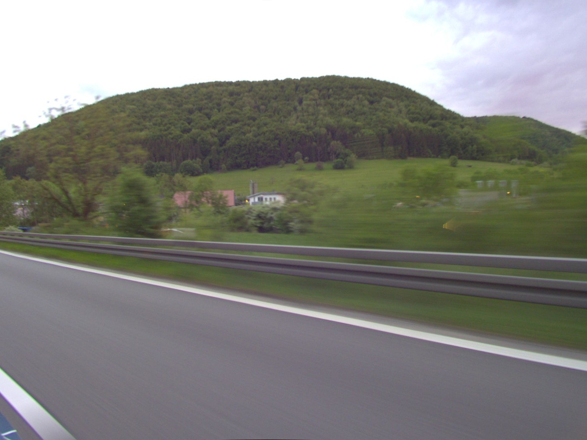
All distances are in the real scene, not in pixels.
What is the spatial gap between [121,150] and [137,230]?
14.7 metres

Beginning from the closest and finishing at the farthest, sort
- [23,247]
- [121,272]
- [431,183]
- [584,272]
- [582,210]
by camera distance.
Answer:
[584,272], [582,210], [121,272], [23,247], [431,183]

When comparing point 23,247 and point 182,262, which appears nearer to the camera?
point 182,262

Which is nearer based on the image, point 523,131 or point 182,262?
point 182,262

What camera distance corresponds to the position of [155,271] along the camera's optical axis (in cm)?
1000

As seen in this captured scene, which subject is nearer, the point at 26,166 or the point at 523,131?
the point at 523,131

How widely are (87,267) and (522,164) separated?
15865 mm

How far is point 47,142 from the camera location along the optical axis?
27.8 metres

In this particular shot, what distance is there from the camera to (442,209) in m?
9.64

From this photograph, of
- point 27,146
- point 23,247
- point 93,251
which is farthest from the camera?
point 27,146

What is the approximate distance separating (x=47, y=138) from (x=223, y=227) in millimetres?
17269

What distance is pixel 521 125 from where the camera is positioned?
14.2m

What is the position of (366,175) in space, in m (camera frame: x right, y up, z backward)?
(2.19, 1.32, -11.28)

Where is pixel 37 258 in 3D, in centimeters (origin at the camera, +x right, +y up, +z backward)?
(-1113, -164, -1521)

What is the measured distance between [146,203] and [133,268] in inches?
567

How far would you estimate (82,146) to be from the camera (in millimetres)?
33417

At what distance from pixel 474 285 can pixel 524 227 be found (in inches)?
170

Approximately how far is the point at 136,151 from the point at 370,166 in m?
32.8

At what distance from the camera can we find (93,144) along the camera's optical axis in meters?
33.5

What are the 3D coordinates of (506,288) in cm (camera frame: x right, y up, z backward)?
(276, -87, -498)

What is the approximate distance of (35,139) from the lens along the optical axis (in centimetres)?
2658

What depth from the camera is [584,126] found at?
48140 mm

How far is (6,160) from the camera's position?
2875cm
